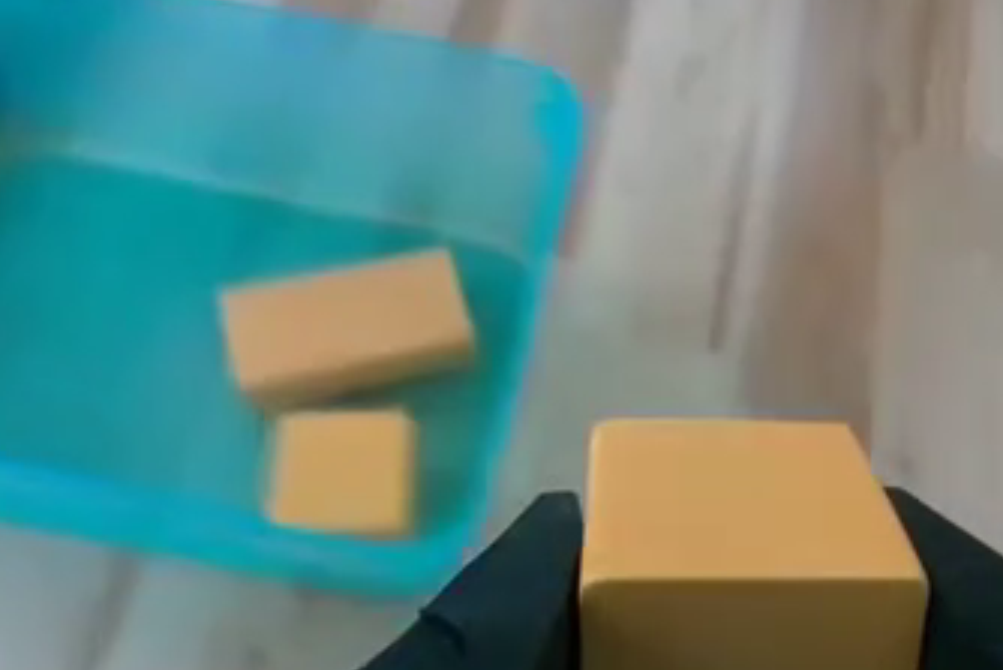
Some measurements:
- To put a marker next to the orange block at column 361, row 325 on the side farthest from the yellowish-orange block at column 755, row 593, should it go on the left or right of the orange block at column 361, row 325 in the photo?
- Left
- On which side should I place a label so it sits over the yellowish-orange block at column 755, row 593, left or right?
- Right
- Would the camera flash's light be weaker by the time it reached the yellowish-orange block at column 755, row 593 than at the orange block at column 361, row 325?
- No
